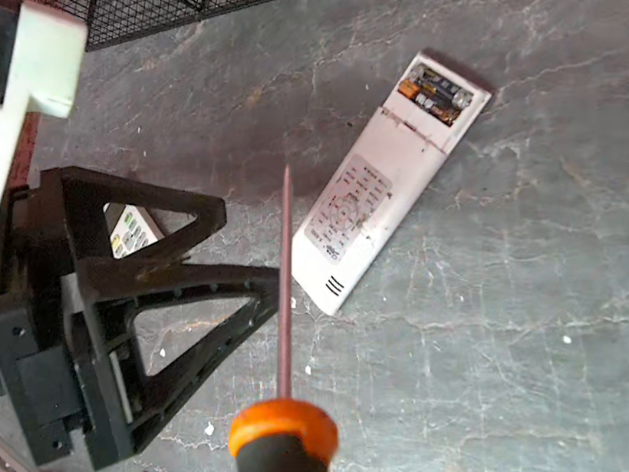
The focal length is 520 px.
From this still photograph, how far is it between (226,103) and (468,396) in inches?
11.22

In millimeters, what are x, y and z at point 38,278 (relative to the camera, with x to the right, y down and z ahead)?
(-101, 15, 183)

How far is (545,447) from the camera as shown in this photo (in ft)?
0.855

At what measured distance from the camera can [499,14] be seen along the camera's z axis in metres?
0.304

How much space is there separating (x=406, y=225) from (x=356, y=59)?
0.390 feet

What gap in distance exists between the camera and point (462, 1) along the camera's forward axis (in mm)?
320

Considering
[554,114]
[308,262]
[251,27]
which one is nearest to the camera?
[554,114]

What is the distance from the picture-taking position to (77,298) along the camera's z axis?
167 mm

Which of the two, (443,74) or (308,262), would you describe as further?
(308,262)

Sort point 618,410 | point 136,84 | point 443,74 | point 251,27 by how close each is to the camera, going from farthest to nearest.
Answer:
1. point 136,84
2. point 251,27
3. point 443,74
4. point 618,410

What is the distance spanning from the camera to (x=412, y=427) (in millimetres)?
300

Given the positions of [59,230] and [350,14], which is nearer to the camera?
[59,230]

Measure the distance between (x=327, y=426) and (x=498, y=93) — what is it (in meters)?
0.251

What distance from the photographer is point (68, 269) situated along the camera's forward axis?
0.188 m

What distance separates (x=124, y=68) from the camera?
54.2 centimetres

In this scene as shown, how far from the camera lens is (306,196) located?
14.54 inches

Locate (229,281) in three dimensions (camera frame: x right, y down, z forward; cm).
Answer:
(-3.2, 1.5, 19.0)

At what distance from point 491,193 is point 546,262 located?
0.045 metres

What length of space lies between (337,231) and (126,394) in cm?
18.0

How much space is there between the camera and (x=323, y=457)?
0.300 feet

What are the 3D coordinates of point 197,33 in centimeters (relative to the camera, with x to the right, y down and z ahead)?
(-11.1, -17.9, 47.4)

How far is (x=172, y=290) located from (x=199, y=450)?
259 millimetres

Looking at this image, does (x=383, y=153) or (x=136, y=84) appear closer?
(x=383, y=153)
